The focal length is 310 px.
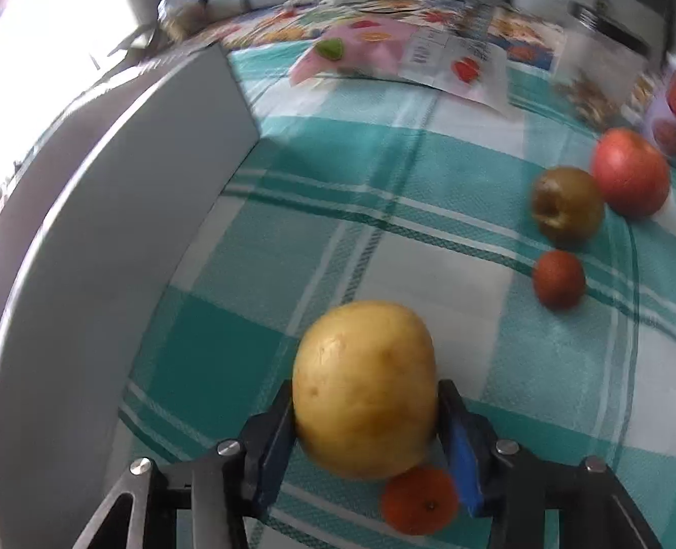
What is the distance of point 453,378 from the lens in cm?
13.4

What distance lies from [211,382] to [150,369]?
5.1 cm

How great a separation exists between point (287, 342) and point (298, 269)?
0.140ft

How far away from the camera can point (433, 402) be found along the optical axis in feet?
0.304

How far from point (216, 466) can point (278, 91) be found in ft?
1.077

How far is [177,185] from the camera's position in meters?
0.176

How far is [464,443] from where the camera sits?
0.240 ft

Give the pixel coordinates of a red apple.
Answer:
(631,172)

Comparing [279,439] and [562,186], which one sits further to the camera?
[562,186]

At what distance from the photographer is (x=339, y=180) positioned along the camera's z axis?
20.3 centimetres

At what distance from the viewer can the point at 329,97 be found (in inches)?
10.19

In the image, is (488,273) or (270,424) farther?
(488,273)

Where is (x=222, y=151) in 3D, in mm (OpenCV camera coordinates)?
(-85, -91, 205)

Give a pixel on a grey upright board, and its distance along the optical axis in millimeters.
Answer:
(108, 264), 140 millimeters

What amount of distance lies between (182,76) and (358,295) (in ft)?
0.566

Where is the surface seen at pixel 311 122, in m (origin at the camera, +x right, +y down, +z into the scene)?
(-0.024, -0.129, 0.243)

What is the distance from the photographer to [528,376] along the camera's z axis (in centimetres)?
12.6

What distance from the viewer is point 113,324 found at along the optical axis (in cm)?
14.9

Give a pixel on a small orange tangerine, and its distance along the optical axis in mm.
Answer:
(420, 499), 95 mm

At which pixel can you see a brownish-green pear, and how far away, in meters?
(567, 203), 0.129 meters

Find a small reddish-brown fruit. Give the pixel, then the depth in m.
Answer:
(559, 279), 0.123 m

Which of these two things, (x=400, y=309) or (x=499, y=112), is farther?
(x=499, y=112)

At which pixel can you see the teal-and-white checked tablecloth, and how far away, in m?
[564,365], 0.123 m
